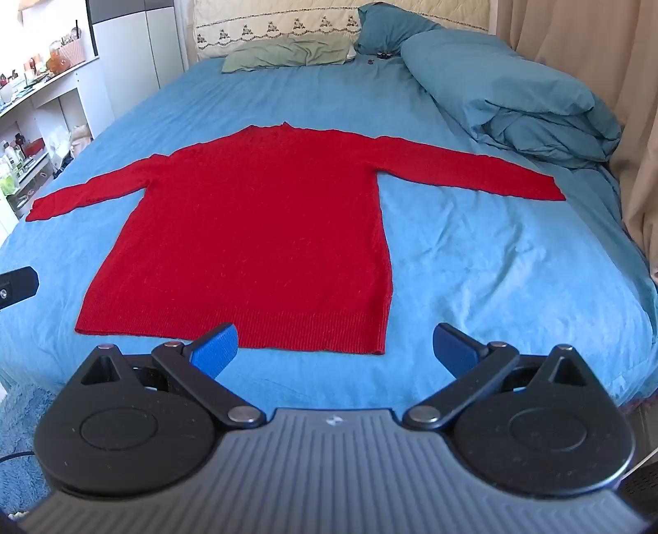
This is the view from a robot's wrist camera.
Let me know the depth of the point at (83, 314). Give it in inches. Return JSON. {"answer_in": 14.3}
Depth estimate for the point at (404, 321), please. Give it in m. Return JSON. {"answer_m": 0.373}
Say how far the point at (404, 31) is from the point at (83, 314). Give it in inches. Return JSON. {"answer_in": 73.9}
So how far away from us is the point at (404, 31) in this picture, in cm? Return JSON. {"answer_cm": 133.3}
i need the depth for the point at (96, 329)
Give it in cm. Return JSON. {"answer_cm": 34.9}
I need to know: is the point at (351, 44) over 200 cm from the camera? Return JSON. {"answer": false}
